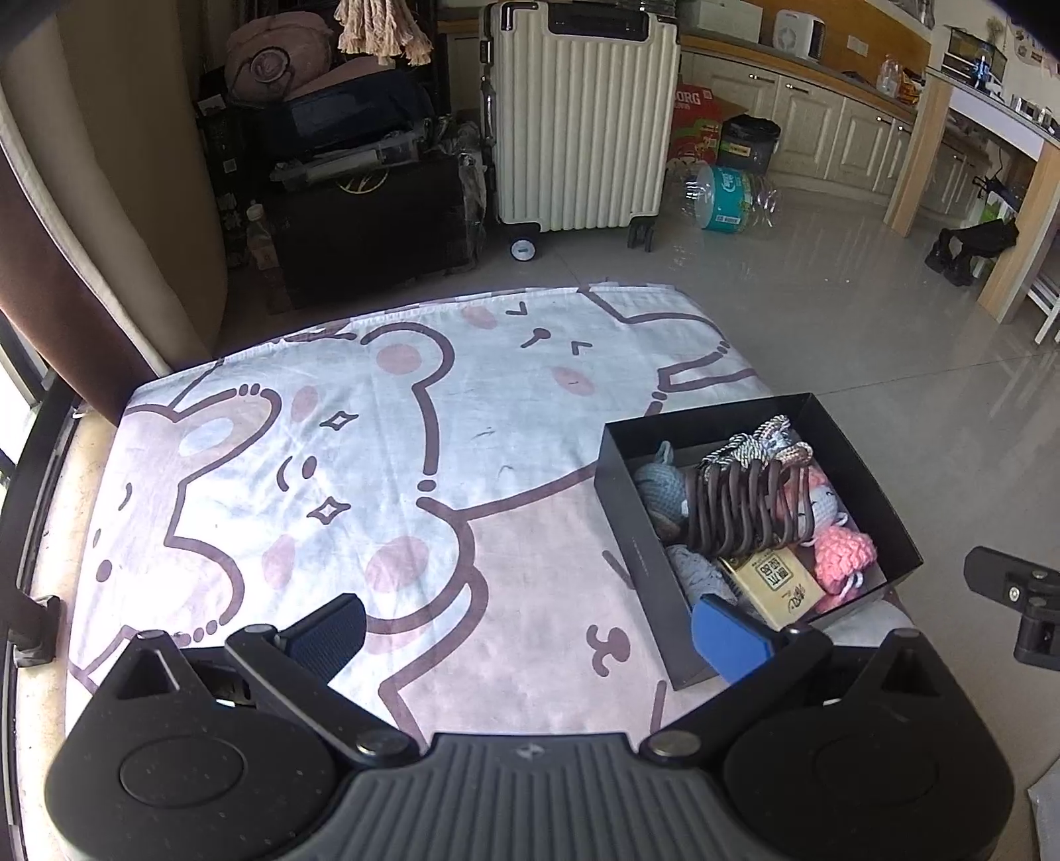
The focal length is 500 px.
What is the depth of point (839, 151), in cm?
128.4
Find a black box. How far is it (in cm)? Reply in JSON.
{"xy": [631, 440], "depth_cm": 35.6}
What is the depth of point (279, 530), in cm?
36.0
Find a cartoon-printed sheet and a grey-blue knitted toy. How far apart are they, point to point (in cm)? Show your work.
Cartoon-printed sheet: pixel (406, 458), depth: about 40.4 cm
Grey-blue knitted toy: pixel (660, 482), depth: about 32.8 cm
Gap across the image: about 19.2 cm
Depth gap = 40.4 - 32.8 = 7.6 cm
Distance = sqrt(gap across the image^2 + depth gap^2) = sqrt(19.2^2 + 7.6^2) = 20.6 cm
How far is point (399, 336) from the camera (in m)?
0.497
